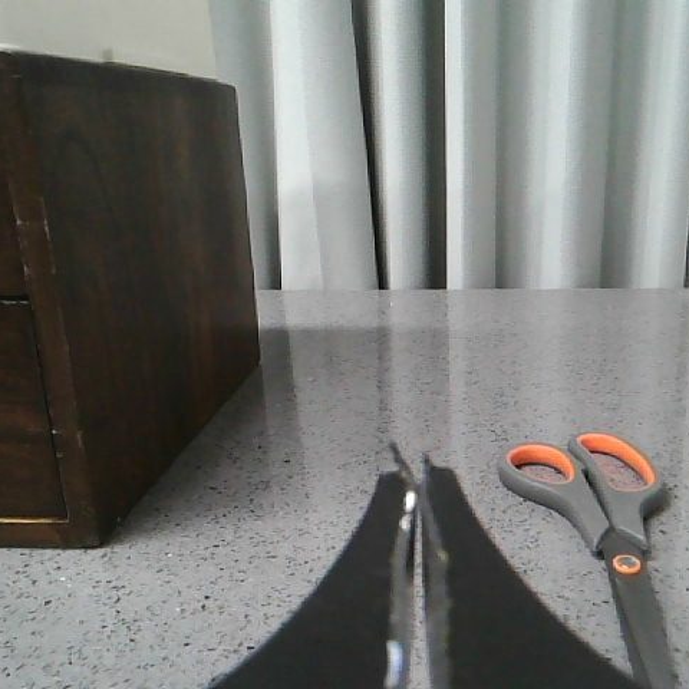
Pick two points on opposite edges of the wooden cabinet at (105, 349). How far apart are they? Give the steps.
Physical span ≈ 21.2 cm
Edges: (105, 63), (105, 541)
Apparent span = 541 - 63 = 478 px
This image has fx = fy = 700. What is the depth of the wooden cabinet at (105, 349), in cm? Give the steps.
Distance = focal length · physical span / apparent span = 700 · 21.2 / 478 = 31.0 cm
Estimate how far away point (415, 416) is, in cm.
44.3
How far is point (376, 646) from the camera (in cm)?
6.8
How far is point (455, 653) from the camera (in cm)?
6.7
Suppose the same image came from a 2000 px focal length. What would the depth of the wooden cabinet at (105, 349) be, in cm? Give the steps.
Distance = focal length · physical span / apparent span = 2000 · 21.2 / 478 = 88.7 cm
